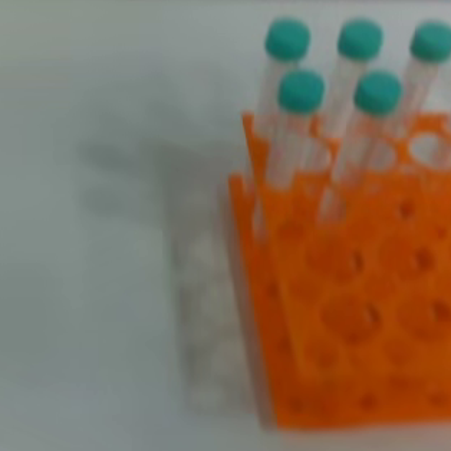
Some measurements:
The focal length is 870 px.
- Any idea how wide the cap at (361, 36) is?
- 1.9 cm
